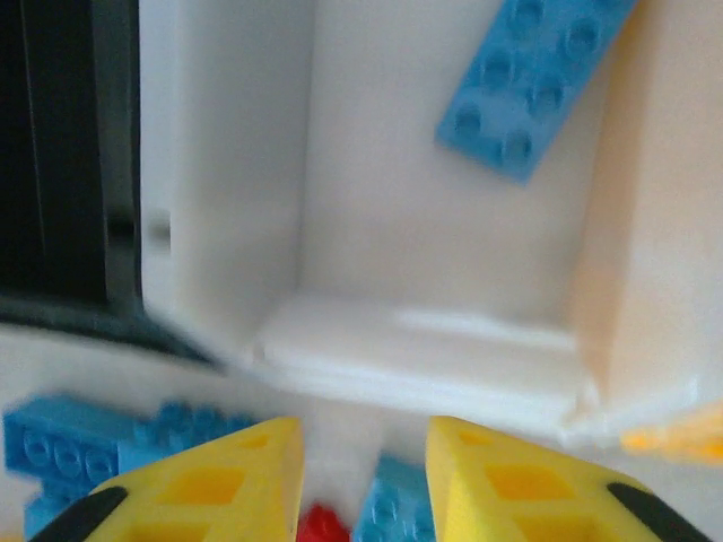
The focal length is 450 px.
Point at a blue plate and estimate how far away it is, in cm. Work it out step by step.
Position in the image: (530, 80)
Edges: (483, 40), (578, 95)
Apparent span = sqrt((578 - 483)^2 + (95 - 40)^2) = 110 px
True span: about 3.1 cm
Distance from the camera = focal length * true span / apparent span = 450 * 3.1 / 110 = 12.7 cm
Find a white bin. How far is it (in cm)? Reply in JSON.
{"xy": [226, 168], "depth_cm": 11.3}
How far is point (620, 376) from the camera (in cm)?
12.0
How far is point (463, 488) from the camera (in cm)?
6.4
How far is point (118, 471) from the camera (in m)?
0.190
